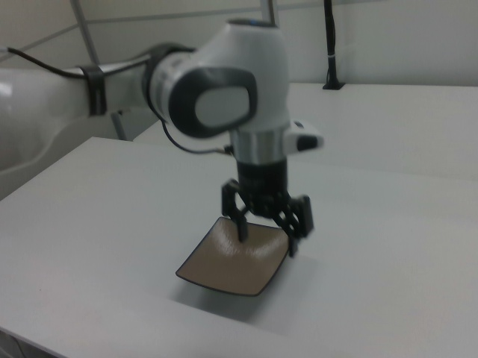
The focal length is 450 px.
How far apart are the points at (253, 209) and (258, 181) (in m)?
0.08
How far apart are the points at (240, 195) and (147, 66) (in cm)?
23.5
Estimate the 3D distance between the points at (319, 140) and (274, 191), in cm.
9.5
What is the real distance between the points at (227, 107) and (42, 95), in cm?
20.1
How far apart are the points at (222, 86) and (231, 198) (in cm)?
24.3
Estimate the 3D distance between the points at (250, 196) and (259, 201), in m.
0.02
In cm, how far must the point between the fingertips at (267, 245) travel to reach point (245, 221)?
5.3
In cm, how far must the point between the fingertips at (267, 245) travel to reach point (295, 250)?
5.5
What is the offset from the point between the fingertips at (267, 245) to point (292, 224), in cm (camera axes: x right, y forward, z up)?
3.5, -3.9, 3.9
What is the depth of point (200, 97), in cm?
51.8
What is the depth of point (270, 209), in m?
0.67
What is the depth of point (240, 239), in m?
0.74
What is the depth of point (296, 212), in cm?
65.2
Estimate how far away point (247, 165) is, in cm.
63.9
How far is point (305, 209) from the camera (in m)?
0.66
